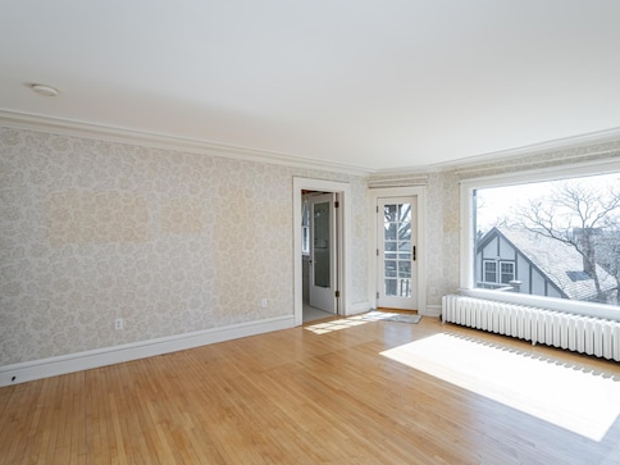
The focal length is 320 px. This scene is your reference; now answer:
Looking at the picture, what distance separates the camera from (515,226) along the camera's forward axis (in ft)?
14.8

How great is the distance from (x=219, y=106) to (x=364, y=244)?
11.9ft

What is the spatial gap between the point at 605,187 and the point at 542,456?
330cm

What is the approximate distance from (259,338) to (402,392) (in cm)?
224

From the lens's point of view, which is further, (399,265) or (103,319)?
(399,265)

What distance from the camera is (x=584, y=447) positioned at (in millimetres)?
2022

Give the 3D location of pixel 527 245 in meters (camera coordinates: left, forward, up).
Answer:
(-3.10, 4.39, -0.18)

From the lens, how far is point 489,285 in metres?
4.81

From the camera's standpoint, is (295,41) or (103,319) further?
(103,319)

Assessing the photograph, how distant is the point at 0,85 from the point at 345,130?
2817 mm

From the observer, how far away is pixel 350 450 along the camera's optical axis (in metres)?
2.13

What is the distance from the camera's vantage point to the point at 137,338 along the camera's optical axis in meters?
3.88

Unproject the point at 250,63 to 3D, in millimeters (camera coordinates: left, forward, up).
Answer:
(375, 2149, 1096)

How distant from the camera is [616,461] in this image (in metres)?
1.88

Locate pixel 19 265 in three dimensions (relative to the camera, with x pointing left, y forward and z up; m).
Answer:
(2.79, 3.37, -0.32)

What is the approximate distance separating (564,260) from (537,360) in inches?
56.7

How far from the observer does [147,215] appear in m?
3.94

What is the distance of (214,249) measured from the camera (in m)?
4.36

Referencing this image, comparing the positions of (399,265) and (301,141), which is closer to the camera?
(301,141)

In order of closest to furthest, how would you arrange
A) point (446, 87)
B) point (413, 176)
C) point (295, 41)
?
point (295, 41), point (446, 87), point (413, 176)

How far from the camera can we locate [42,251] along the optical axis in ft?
11.3

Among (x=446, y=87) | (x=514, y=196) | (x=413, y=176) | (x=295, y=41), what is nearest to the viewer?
(x=295, y=41)

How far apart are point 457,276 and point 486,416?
9.74 ft
